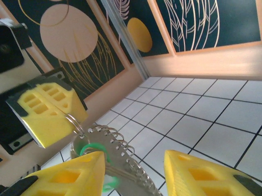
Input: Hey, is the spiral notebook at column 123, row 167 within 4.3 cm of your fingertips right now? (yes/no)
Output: no
